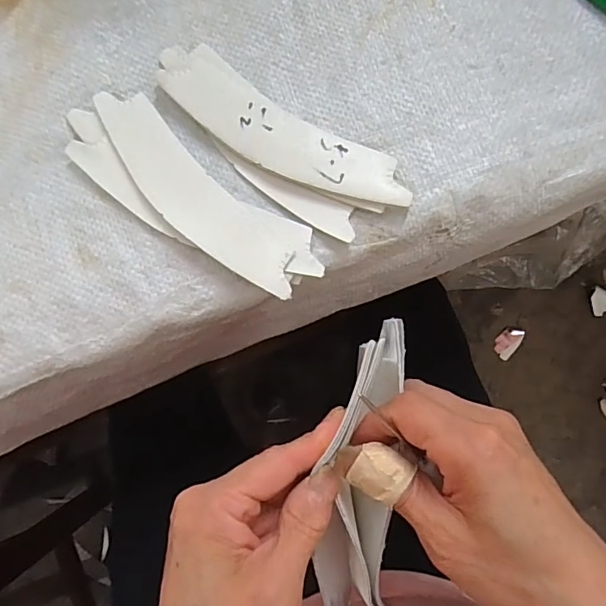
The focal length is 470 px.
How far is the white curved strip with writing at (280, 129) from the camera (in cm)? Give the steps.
Edges: (159, 58), (405, 207)
Real size ≈ 16.1 cm
Size in the image = √((405 − 159)² + (207 − 58)²) = 288 px
Depth = focal length × real size / size in the image = 470 × 16.1 / 288 = 26.3 cm
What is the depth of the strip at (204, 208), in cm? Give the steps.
Edges: (94, 102), (291, 290)
Real size ≈ 15.0 cm
Size in the image = √((291 − 94)² + (290 − 102)²) = 272 px
Depth = focal length × real size / size in the image = 470 × 15.0 / 272 = 25.9 cm
